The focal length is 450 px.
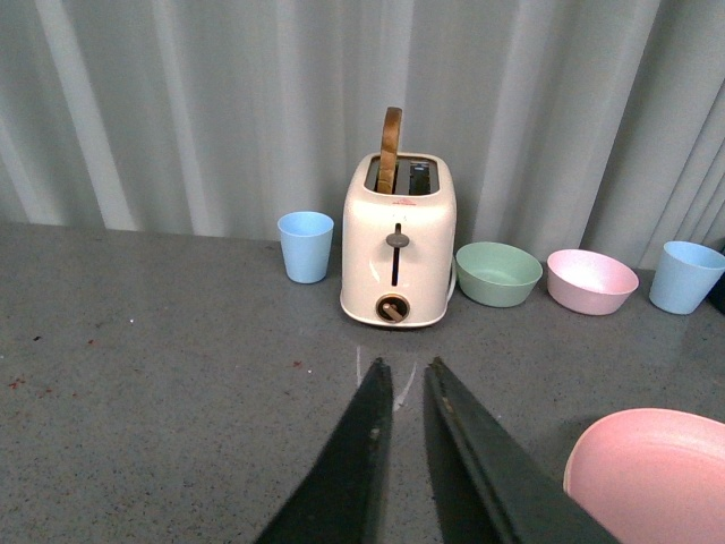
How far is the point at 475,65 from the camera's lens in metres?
0.607

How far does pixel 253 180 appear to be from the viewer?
2.385ft

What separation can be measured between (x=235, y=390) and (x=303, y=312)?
0.152 m

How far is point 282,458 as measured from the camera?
397 millimetres

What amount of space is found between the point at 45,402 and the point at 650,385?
0.631 m

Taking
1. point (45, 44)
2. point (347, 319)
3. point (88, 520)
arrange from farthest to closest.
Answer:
point (45, 44) > point (347, 319) > point (88, 520)

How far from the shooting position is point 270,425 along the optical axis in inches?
16.80

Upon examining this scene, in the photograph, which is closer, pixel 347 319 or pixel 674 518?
pixel 674 518

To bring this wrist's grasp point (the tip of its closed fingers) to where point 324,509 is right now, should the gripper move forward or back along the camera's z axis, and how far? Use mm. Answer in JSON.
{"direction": "back", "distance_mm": 43}

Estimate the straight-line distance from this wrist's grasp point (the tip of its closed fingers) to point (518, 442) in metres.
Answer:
0.372

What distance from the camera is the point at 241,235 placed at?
77.6 centimetres

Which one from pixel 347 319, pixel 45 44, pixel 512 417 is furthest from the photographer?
pixel 45 44

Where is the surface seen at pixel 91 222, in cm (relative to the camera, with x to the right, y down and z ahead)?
(-48.3, -10.0, 80.0)

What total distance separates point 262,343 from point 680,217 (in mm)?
621

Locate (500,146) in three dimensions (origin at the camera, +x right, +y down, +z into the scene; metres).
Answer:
(0.195, -0.186, 0.637)

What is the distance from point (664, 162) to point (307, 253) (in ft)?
1.653

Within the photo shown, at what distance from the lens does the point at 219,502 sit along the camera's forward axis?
359 millimetres

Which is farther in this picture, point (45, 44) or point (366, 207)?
point (45, 44)

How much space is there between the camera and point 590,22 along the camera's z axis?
553mm

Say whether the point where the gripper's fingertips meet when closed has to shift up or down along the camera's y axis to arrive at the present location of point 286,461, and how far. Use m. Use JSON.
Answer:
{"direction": "down", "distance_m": 0.138}

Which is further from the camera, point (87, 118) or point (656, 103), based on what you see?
point (87, 118)

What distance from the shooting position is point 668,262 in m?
0.601

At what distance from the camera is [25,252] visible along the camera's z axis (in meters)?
0.699

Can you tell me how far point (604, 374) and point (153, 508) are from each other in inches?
18.45

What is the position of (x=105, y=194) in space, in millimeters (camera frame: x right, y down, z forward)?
(-421, -138, 737)

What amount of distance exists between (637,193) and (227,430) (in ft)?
2.079

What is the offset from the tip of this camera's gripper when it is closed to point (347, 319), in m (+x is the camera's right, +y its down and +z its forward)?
(-0.028, 0.030, 0.476)
